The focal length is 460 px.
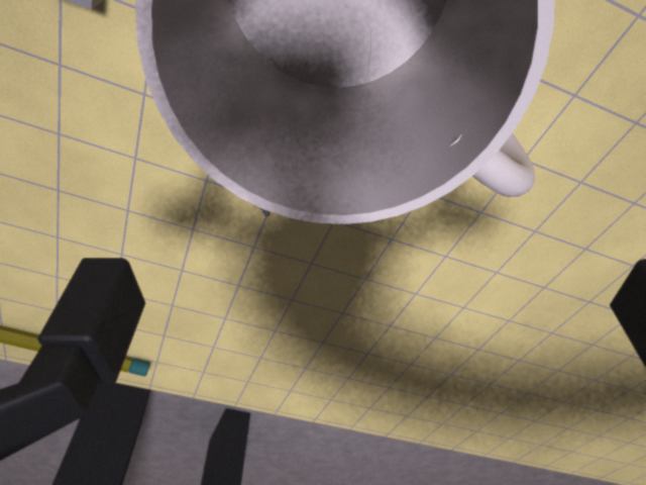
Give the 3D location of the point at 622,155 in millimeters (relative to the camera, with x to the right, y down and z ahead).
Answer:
(132, -38, 203)

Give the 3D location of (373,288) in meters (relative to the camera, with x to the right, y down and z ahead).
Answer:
(0.029, 0.026, 0.263)

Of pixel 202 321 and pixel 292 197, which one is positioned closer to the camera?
pixel 292 197

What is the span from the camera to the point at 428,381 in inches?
12.91

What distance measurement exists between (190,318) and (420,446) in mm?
2307

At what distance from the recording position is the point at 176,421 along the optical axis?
2.161 metres

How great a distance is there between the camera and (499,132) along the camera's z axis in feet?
0.343

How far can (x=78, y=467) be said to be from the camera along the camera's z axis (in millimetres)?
1521

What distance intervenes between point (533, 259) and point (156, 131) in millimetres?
198

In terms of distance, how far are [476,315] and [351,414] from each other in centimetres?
14.2

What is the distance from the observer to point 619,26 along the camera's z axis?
168mm

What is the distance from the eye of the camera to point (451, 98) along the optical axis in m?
0.132

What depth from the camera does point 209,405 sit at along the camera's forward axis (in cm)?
205.6

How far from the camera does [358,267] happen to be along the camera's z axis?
0.252m

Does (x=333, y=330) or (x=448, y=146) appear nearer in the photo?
(x=448, y=146)

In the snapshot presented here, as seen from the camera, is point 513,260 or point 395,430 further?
point 395,430

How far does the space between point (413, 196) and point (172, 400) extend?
2.152 m
